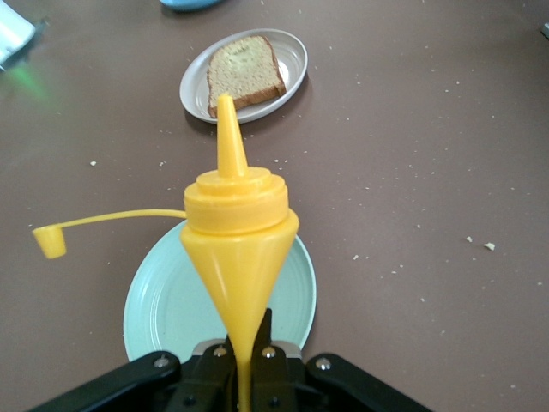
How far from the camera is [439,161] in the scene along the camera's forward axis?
36.2 cm

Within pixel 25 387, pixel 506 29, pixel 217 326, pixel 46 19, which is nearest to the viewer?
pixel 217 326

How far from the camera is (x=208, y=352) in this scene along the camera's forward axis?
11.7 cm

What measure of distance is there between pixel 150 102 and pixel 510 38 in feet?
1.739

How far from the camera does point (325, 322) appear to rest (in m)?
0.309

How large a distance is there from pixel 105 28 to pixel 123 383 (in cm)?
84.9

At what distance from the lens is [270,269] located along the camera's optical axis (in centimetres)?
12.5

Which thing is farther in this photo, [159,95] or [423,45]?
[159,95]

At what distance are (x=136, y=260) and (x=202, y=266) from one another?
0.311 m

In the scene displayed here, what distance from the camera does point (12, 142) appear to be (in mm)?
594

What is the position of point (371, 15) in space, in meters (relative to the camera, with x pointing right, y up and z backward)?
(0.149, 0.306, -0.522)

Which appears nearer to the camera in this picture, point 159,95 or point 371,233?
point 371,233

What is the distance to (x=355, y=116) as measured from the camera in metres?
0.425

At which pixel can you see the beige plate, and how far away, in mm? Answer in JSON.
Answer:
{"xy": [292, 61], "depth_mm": 485}

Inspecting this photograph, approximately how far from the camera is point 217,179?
12.5 centimetres

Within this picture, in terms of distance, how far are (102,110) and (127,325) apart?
1.339ft

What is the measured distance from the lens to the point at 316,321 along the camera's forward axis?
31.1 cm

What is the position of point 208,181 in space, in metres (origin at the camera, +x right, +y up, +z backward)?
(-0.025, 0.010, -0.125)
